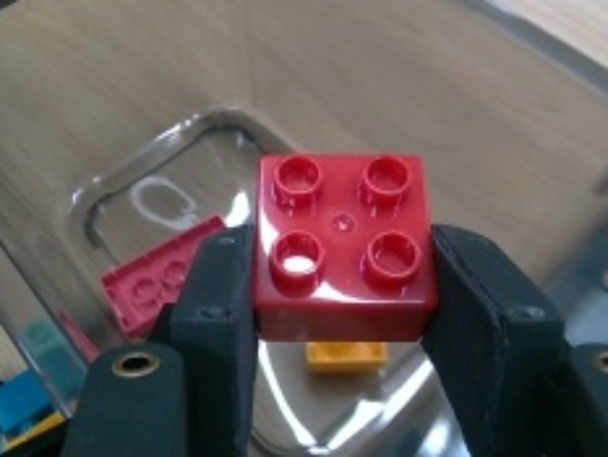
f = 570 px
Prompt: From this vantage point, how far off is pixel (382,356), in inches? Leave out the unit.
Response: 9.4

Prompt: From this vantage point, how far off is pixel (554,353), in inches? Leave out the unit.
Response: 2.8

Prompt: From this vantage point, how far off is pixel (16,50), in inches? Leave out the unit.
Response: 9.7

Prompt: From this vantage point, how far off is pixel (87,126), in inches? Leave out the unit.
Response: 12.4

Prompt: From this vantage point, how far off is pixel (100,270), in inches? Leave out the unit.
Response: 11.0

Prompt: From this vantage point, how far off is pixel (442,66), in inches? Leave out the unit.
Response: 8.0

